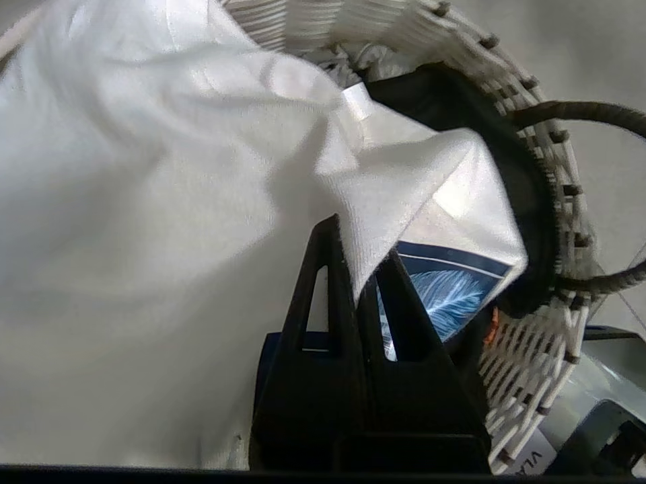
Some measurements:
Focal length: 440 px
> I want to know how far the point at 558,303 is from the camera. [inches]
Its depth is about 12.8 in.
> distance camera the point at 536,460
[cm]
I'd say 43.0 cm.
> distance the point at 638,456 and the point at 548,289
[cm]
About 41.4 cm, straight-line.
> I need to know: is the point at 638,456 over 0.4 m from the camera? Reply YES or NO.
YES
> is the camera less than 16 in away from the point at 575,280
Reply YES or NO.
YES
